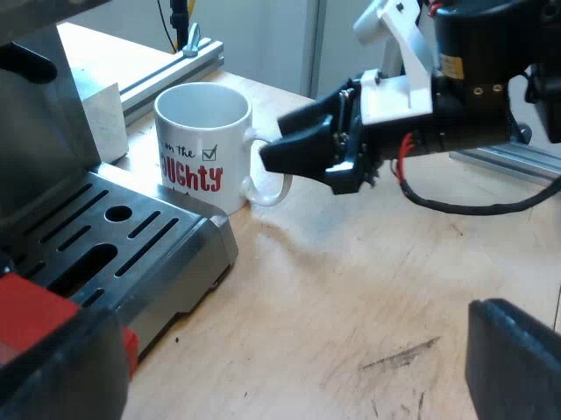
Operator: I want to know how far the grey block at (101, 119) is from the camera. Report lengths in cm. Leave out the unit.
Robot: 48.3
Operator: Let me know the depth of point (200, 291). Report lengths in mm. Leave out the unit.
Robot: 382
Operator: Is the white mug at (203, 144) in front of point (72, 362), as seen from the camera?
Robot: Nope
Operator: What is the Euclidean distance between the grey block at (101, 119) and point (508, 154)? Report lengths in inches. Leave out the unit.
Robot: 15.9
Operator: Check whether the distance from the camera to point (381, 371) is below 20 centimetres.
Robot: Nope
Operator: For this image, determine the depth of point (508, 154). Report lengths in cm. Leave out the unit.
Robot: 55.2
